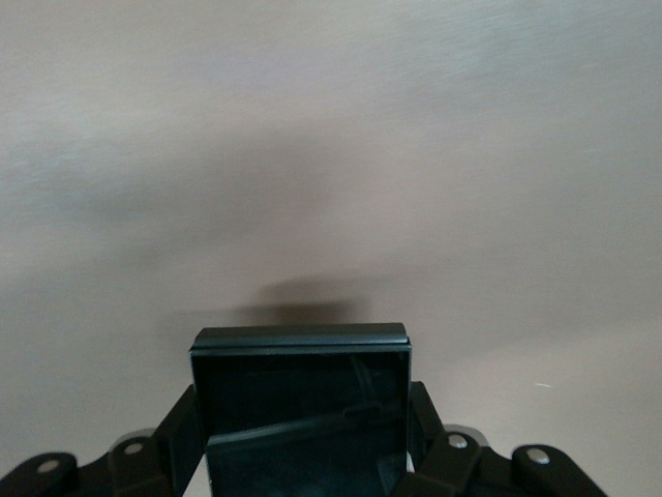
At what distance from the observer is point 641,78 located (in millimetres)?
150

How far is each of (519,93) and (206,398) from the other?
0.511 feet

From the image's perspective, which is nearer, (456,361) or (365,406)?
(365,406)

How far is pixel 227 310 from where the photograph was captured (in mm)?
170

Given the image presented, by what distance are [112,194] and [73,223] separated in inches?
0.78

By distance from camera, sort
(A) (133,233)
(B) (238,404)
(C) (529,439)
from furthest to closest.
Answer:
(C) (529,439) > (A) (133,233) > (B) (238,404)

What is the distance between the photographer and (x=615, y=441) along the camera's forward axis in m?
0.21

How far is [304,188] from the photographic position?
0.15 m

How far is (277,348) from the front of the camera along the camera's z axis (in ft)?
0.42

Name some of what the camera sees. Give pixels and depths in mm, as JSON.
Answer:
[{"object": "phone", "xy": [301, 404], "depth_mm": 131}]

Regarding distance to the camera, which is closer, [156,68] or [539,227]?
[156,68]

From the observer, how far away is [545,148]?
0.16m

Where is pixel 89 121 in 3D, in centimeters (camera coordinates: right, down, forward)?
(-8.8, -4.6, 14.3)

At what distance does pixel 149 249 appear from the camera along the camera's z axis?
0.16 m

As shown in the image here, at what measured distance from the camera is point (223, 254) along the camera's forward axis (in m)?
0.16

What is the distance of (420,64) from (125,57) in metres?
0.10

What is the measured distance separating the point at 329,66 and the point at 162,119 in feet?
0.21

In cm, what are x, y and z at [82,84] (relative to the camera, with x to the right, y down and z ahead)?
(-8.8, -5.8, 13.8)
